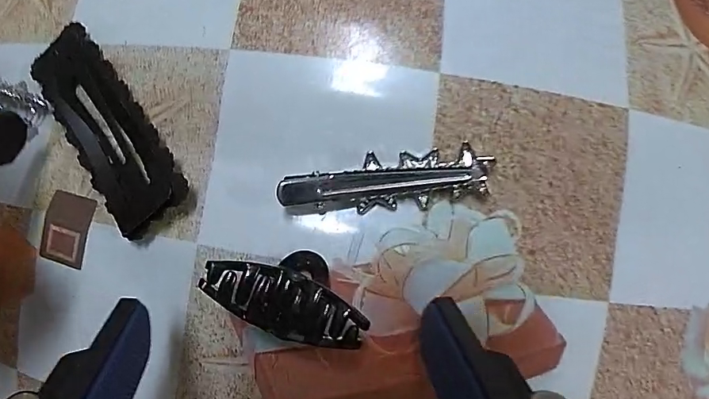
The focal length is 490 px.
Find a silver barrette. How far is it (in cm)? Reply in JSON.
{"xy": [384, 184], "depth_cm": 14.0}
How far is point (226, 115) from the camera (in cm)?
15.3
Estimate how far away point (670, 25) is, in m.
0.128
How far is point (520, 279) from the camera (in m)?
0.134
